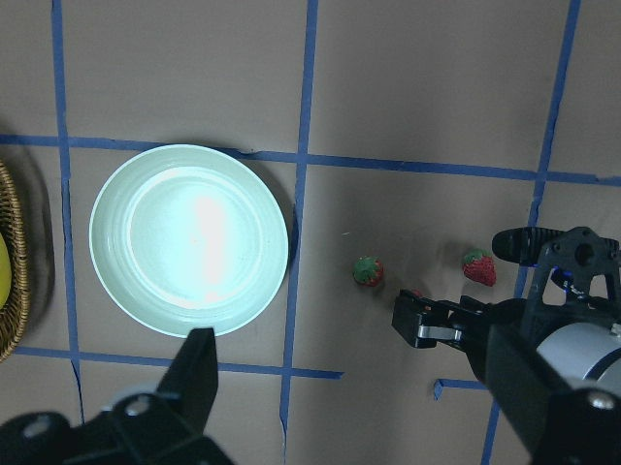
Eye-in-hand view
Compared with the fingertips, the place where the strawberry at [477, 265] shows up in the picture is higher.
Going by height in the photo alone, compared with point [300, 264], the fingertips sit lower.
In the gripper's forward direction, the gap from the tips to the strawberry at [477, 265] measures 11.0in.
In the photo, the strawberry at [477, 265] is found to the right of the gripper.
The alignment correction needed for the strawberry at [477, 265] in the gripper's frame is 5.4in to the right and 2.1in down.
